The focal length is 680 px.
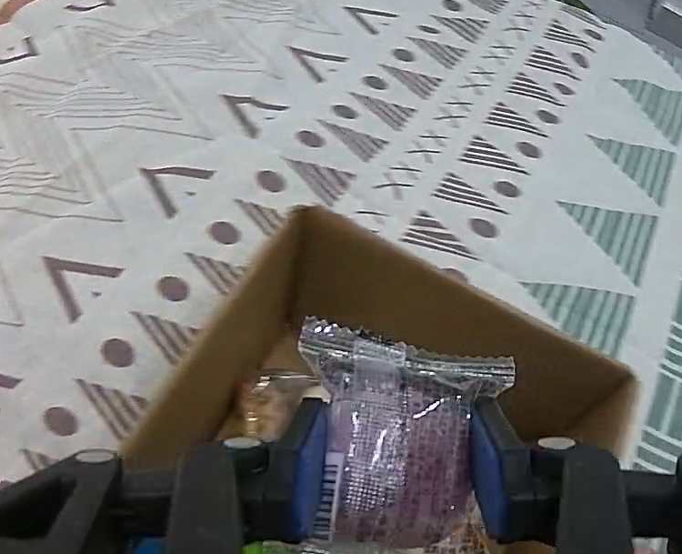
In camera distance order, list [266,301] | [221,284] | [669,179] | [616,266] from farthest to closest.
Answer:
[669,179] > [616,266] > [221,284] > [266,301]

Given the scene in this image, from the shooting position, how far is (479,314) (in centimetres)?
25.9

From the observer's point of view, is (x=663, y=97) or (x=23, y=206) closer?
(x=23, y=206)

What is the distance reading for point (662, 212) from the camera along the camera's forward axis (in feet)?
1.455

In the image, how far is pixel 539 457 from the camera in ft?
0.338

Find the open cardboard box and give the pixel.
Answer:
[225,365]

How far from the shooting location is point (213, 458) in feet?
0.315

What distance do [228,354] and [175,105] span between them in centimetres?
23.2

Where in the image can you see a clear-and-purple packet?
(398, 447)

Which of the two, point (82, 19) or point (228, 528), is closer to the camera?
point (228, 528)

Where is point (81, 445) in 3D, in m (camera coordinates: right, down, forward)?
(-0.123, 0.079, 0.295)

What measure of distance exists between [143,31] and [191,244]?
0.687ft

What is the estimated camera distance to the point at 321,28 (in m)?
0.509

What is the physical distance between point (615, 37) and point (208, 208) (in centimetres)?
40.7

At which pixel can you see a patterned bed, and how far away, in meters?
[44,156], 0.392 meters

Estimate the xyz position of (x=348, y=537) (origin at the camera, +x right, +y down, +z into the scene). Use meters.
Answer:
(0.001, 0.054, 0.133)

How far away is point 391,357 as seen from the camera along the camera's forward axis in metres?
0.150

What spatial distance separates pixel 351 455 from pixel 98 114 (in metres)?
0.356

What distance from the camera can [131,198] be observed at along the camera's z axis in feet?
1.252

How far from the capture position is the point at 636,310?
388mm
